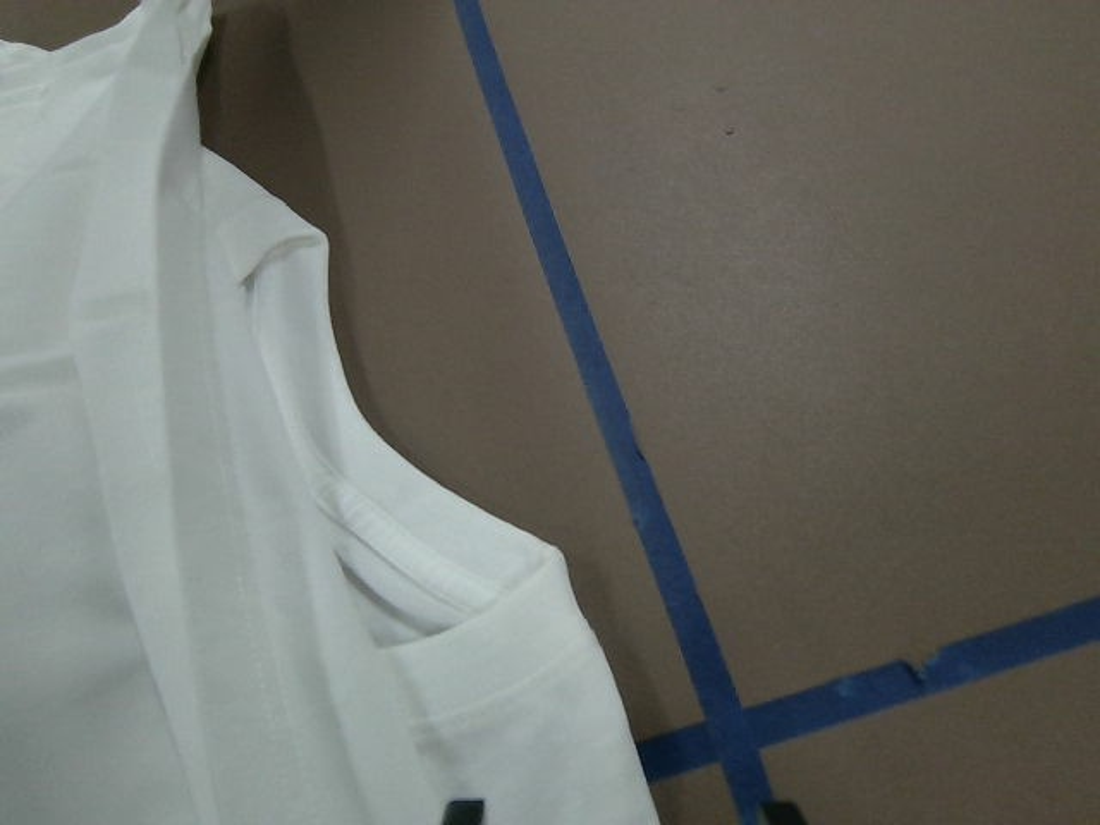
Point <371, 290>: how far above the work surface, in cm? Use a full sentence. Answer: Measured up from the work surface, point <371, 290> is at 0.0 cm.
